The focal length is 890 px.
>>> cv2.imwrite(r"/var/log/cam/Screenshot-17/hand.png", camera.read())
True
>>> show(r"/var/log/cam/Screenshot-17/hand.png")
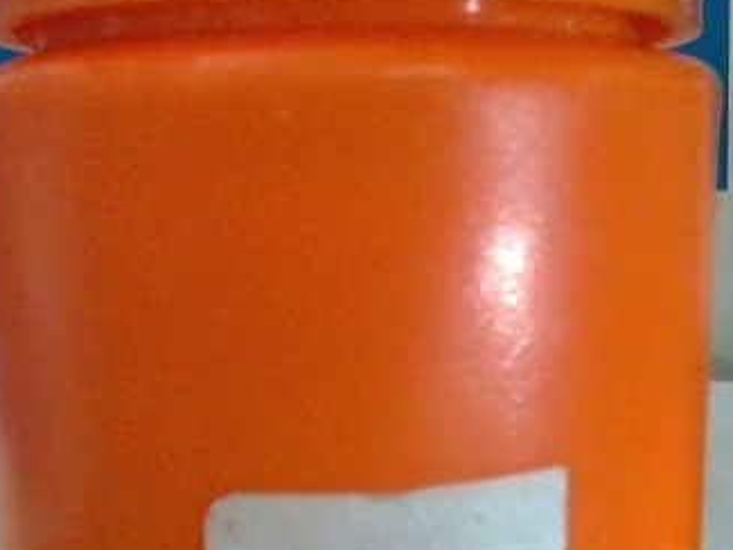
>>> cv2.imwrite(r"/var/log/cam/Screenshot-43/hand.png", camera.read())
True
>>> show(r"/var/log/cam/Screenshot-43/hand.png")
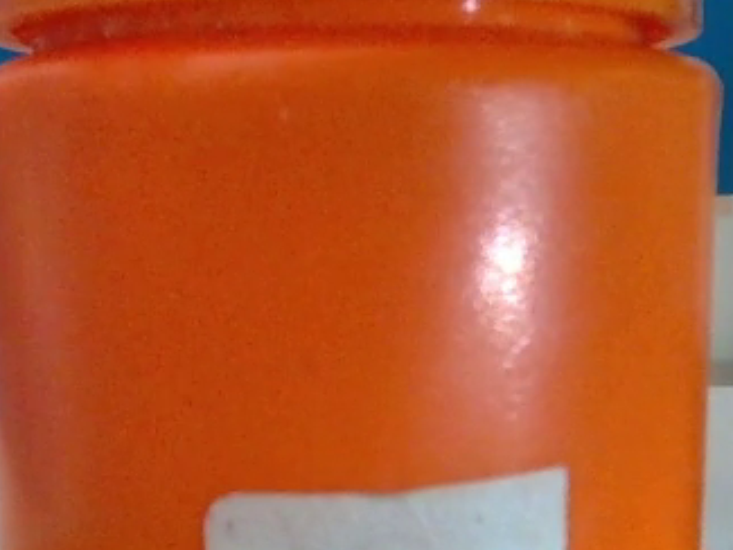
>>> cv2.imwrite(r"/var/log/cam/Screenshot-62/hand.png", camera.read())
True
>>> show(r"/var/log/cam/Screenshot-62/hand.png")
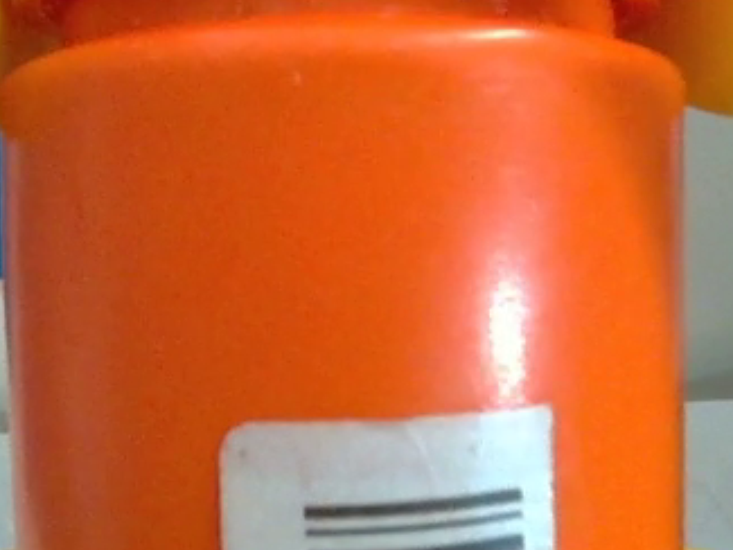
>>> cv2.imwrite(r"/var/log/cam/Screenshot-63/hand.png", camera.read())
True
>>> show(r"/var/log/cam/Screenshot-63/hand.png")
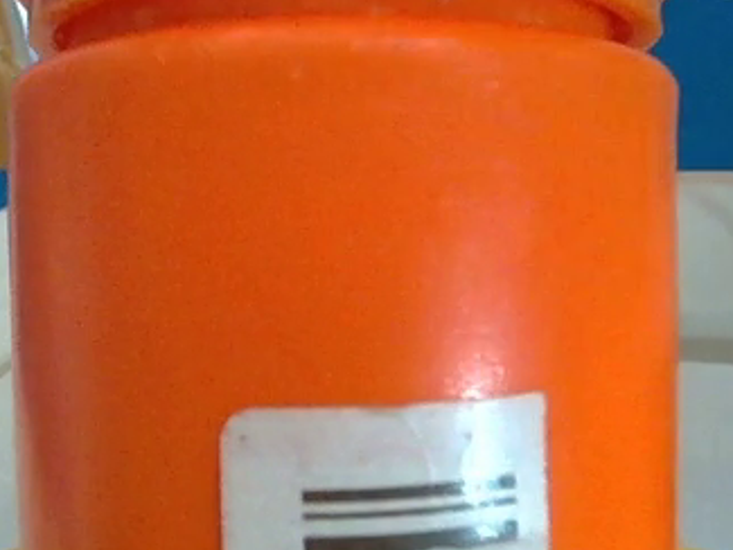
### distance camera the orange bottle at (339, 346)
4.9 centimeters

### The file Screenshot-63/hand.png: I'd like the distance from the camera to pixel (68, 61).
5.4 centimeters

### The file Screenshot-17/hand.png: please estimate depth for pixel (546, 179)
5.2 centimeters

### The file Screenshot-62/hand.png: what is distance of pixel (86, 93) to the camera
5.0 centimeters

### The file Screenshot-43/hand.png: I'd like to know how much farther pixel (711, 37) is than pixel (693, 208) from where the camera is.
54.8 centimeters

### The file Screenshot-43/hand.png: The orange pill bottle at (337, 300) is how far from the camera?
5.0 centimeters

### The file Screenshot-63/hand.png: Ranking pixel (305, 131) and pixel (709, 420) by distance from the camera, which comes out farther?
pixel (709, 420)

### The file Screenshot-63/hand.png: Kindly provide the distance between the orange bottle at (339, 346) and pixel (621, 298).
1.9 centimeters

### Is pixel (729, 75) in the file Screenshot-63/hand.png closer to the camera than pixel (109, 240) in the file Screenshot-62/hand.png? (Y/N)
N

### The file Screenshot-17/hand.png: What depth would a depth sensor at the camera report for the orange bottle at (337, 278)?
5.0 centimeters

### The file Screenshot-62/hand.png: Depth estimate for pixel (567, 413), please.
5.4 centimeters

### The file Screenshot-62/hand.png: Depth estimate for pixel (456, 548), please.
5.2 centimeters

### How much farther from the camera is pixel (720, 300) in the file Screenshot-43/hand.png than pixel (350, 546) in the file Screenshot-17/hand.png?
62.5 centimeters

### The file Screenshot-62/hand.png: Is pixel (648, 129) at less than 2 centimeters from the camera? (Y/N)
N

